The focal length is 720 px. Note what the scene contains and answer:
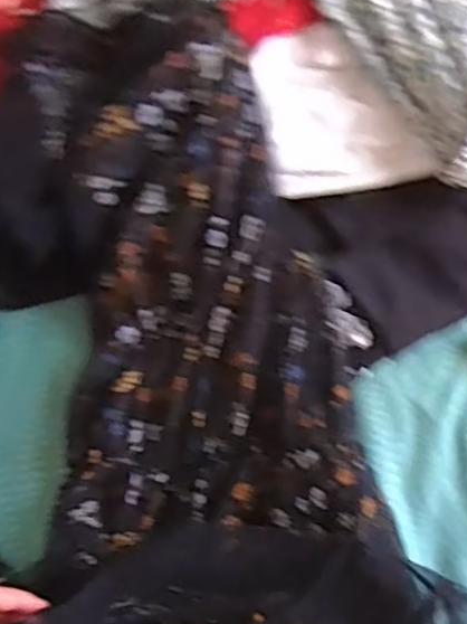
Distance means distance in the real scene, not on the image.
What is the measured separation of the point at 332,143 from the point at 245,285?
17.0 centimetres

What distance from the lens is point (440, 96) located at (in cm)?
66.4

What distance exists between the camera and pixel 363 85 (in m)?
0.699

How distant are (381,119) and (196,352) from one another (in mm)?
273

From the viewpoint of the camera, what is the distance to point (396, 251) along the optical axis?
67.0 centimetres

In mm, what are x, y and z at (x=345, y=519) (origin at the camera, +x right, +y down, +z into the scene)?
(82, 151, 506)

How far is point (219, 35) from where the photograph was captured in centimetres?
66.0

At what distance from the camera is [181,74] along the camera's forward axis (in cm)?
63.8

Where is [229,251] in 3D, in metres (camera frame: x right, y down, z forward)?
(-0.003, -0.046, 0.624)

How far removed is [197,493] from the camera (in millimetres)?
553

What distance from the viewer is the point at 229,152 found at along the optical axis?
64.3cm

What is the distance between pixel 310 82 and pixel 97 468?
399 millimetres

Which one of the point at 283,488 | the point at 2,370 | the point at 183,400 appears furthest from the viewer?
the point at 2,370

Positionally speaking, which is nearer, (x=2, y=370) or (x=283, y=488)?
(x=283, y=488)

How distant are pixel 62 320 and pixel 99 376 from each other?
0.235ft

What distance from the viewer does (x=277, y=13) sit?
2.423 ft

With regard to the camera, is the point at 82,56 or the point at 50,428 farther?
the point at 82,56

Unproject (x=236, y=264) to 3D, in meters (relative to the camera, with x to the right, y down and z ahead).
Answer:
(0.003, -0.035, 0.620)

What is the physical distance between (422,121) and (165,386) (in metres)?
0.321

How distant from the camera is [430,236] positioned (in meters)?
0.677

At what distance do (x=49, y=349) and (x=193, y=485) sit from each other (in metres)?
0.186

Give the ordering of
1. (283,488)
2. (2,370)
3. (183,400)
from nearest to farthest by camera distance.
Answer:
(283,488) → (183,400) → (2,370)
